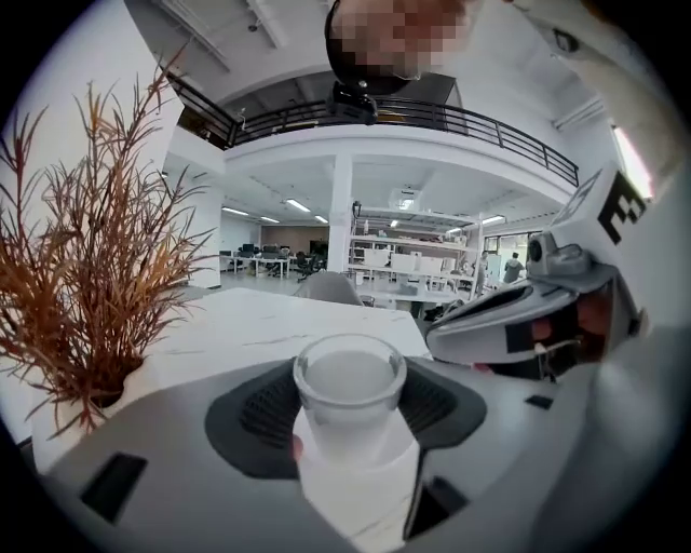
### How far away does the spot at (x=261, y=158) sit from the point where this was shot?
7 feet

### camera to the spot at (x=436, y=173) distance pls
7 feet

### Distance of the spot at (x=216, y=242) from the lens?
12 feet

